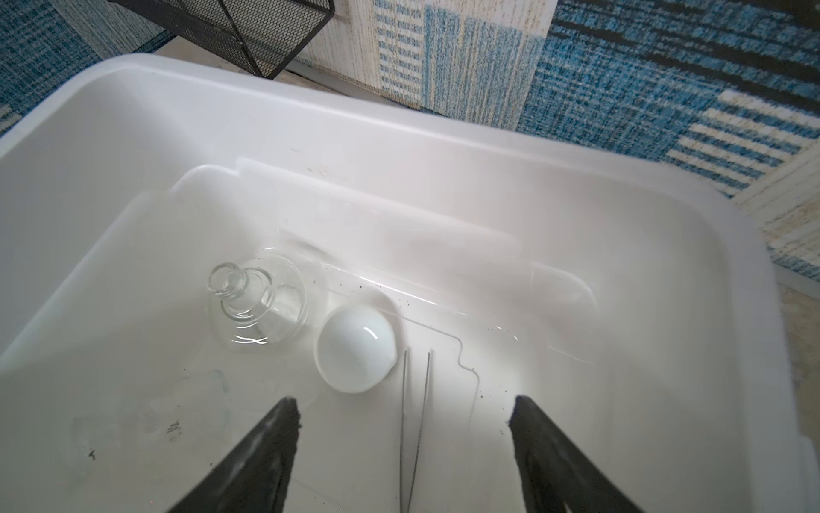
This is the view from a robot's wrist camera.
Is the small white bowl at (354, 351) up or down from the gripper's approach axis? down
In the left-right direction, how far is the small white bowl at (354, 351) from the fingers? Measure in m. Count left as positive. 0.042
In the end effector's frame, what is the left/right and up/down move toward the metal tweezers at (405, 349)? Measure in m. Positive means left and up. (-0.003, -0.096)
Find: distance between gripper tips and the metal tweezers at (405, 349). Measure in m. 0.160
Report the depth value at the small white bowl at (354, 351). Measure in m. 0.252
